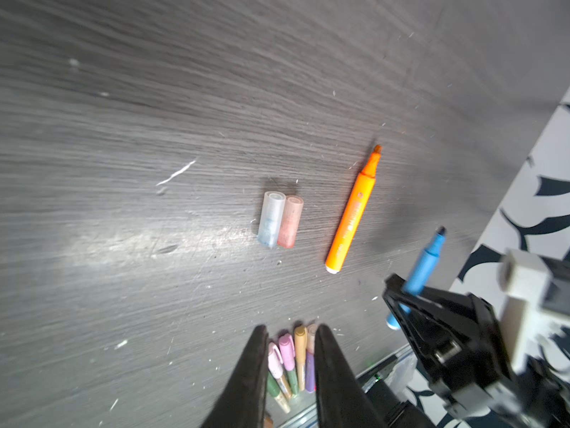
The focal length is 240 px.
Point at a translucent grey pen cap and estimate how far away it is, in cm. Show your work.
Position in the image: (275, 198)
Edges: (265, 245), (276, 191)
Apparent span = √((276 - 265)² + (245 - 191)²) = 55 px
Actual span ≈ 3.7 cm
Distance = focal length × actual span / apparent span = 240 × 3.7 / 55 = 16.1 cm
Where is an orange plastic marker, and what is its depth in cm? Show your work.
Position in the image: (365, 180)
Edges: (329, 272), (379, 145)
Apparent span = √((379 - 329)² + (272 - 145)²) = 136 px
Actual span ≈ 12.2 cm
Distance = focal length × actual span / apparent span = 240 × 12.2 / 136 = 21.5 cm
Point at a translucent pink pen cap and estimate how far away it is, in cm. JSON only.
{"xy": [287, 346], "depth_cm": 25.7}
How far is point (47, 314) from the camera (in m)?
0.13
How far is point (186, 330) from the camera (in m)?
0.18
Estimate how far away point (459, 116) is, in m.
0.28
